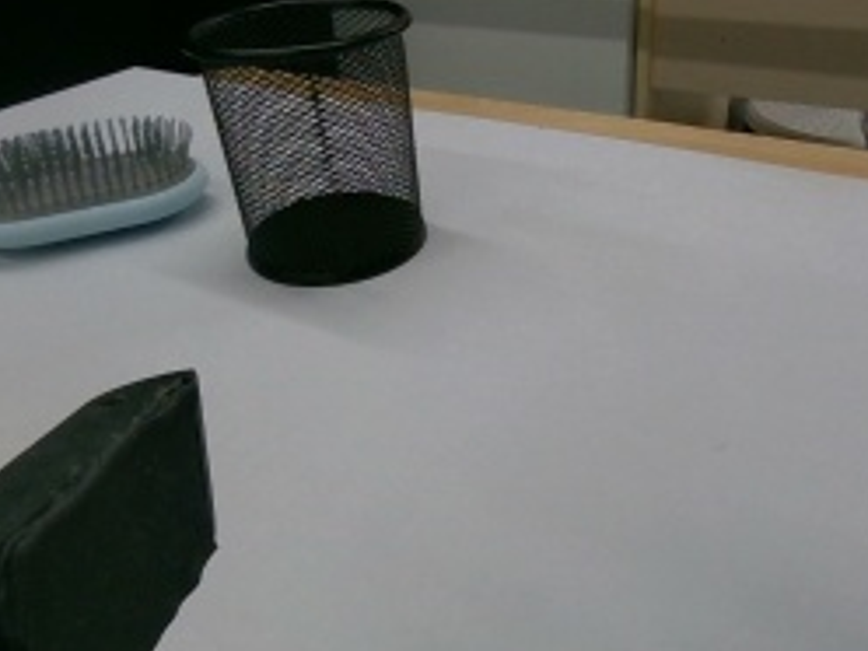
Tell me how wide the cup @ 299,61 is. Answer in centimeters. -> 7.3cm
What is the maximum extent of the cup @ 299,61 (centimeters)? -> 12.7cm
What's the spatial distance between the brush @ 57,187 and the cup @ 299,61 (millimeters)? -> 179mm
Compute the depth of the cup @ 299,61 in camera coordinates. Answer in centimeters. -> 27.0cm
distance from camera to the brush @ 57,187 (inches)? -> 14.7in
